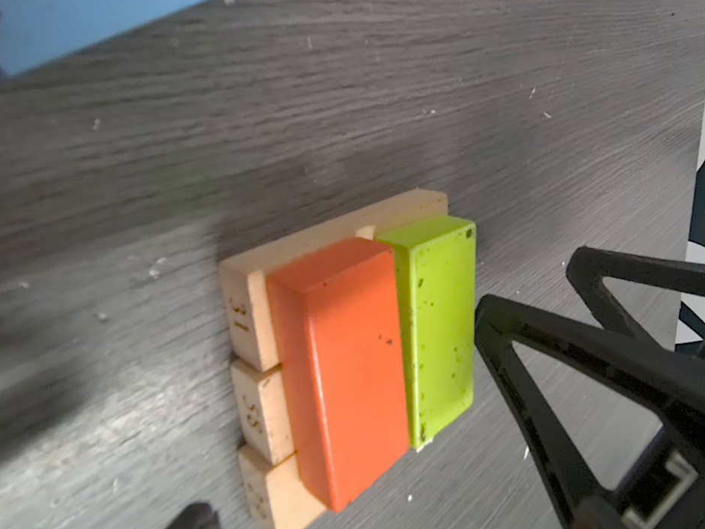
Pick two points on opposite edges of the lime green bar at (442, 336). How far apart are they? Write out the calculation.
Real size ≈ 6.1 cm
Opposite edges: (424, 220), (456, 419)
Apparent size = √((456 − 424)² + (419 − 220)²) = 202 px
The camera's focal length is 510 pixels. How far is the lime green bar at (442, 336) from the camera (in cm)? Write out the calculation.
Depth = focal length × real size / apparent size = 510 × 6.1 / 202 = 15.4 cm
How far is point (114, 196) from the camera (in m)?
0.10
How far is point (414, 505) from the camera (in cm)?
20.7
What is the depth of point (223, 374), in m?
0.13
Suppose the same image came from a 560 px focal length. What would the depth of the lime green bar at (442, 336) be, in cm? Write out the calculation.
Depth = focal length × real size / apparent size = 560 × 6.1 / 202 = 16.9 cm
